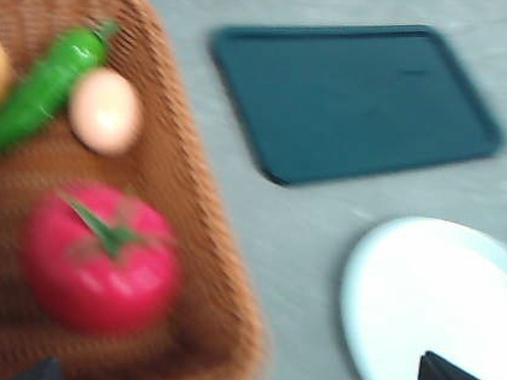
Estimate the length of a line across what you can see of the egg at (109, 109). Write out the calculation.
True span ≈ 5.0 cm
Opposite edges: (79, 139), (132, 87)
Span in the image = √((132 − 79)² + (139 − 87)²) = 74 px
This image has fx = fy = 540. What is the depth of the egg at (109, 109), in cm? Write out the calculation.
Distance = focal length × true span / span in the image = 540 × 5.0 / 74 = 36.5 cm
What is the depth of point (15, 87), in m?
0.364
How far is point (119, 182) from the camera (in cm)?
37.9
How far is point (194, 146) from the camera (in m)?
0.347
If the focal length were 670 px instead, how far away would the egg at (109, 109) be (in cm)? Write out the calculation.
Distance = focal length × true span / span in the image = 670 × 5.0 / 74 = 45.3 cm
